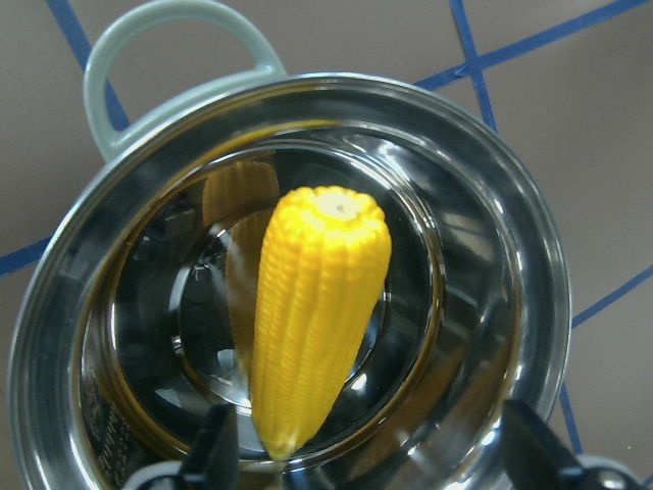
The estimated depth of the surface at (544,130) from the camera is 37.6 cm.
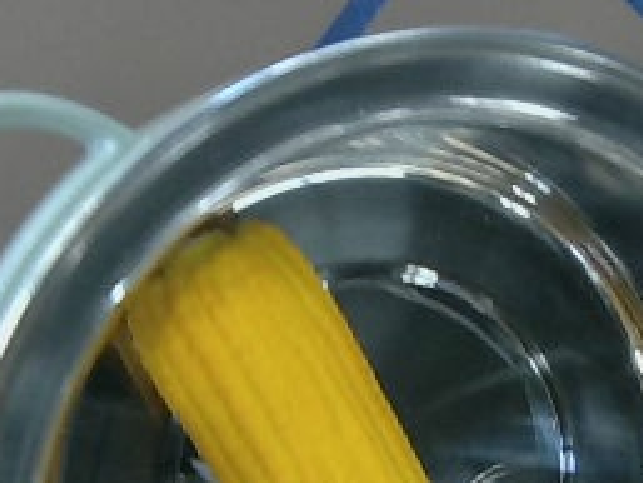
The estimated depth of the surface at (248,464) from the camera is 29.3 cm.
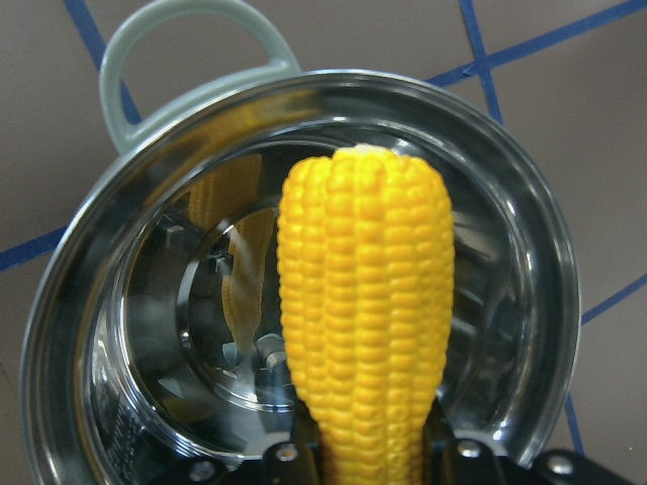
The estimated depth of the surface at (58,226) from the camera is 26.7 cm.
